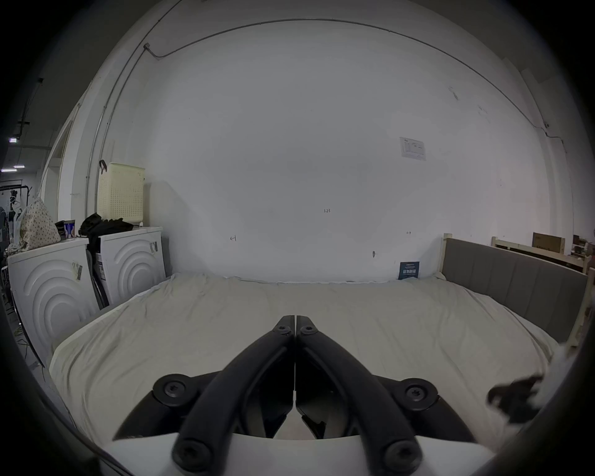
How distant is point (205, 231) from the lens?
1.177 metres

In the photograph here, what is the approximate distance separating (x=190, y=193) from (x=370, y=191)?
1295 millimetres

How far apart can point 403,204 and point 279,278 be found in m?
1.017

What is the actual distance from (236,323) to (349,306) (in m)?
0.501

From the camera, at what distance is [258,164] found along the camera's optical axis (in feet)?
3.589

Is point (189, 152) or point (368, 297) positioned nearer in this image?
point (368, 297)

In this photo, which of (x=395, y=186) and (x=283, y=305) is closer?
(x=283, y=305)

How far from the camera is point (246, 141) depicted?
3.526ft

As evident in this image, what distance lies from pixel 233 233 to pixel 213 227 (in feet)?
0.538

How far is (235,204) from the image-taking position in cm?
113.8

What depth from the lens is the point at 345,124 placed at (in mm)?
1027

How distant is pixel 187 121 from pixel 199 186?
0.622 meters

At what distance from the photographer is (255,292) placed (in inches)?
35.51

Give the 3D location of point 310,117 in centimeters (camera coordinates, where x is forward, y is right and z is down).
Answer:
(103.0, 8.4, -83.9)

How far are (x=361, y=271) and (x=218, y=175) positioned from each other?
1.204 meters

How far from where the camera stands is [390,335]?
0.517m

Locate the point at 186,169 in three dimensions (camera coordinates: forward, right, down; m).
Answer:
(1.129, -0.865, -0.535)

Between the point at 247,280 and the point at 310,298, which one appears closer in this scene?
the point at 310,298

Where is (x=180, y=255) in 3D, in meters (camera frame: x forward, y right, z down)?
(1.220, -0.946, 0.137)

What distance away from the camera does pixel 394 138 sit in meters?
1.022

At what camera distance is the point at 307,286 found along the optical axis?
1.015 m
